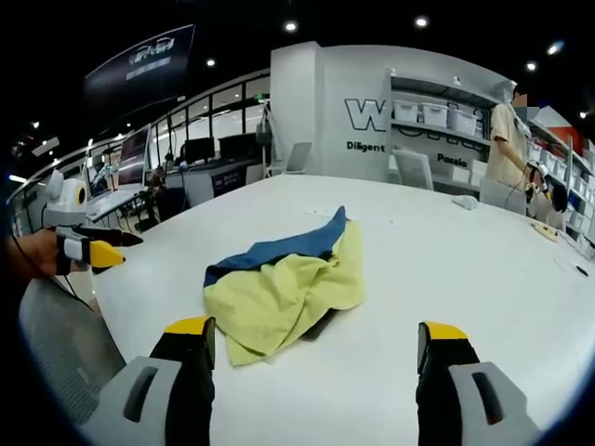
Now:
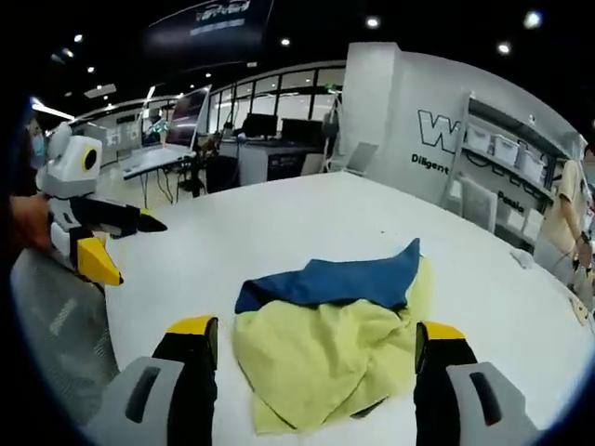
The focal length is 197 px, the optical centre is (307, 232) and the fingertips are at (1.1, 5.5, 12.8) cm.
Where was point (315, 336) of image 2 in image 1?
[263, 286]
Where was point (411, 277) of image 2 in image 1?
[337, 235]
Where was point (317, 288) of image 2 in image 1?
[260, 257]
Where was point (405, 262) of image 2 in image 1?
[333, 226]
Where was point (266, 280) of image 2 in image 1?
[222, 262]
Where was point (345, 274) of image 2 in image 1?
[281, 245]
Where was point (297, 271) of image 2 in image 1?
[244, 253]
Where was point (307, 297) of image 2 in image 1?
[252, 263]
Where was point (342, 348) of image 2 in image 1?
[283, 289]
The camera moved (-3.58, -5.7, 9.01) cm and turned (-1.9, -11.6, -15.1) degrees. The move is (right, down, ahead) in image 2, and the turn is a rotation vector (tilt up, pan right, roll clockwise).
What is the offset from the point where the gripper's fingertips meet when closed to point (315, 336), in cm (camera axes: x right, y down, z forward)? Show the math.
In image 1: (263, 286)
Lens distortion: too large to triangulate
Depth by eye ≈ 19.5 cm
Right of the camera ≈ 0.8 cm
Down from the camera ≈ 11.5 cm
From the fingertips = (right, down, depth) - fingertips = (0.8, 11.5, 19.5) - (1.1, 5.5, 12.8) = (-0.3, 6.0, 6.7) cm
Between the fingers? no
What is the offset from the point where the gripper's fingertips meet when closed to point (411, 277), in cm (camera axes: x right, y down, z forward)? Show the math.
In image 1: (337, 235)
Lens distortion: too large to triangulate
Depth by eye ≈ 29.9 cm
Right of the camera ≈ 17.8 cm
Down from the camera ≈ 7.7 cm
From the fingertips = (right, down, depth) - fingertips = (17.8, 7.7, 29.9) - (1.1, 5.5, 12.8) = (16.7, 2.2, 17.1) cm
Between the fingers? no
